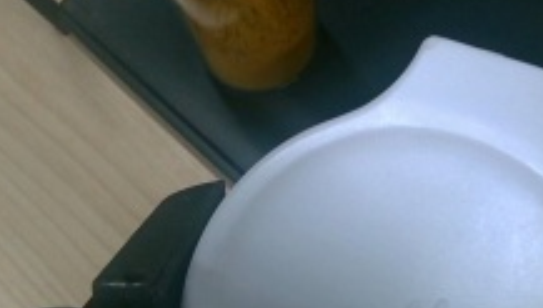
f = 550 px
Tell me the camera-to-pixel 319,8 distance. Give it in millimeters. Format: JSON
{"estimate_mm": 382}

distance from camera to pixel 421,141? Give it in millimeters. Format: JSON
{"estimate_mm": 79}

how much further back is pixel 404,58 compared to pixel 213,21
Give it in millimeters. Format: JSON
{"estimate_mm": 54}

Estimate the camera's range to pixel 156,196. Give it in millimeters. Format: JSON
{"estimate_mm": 381}

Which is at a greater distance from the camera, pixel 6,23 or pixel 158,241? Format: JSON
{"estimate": "pixel 6,23"}

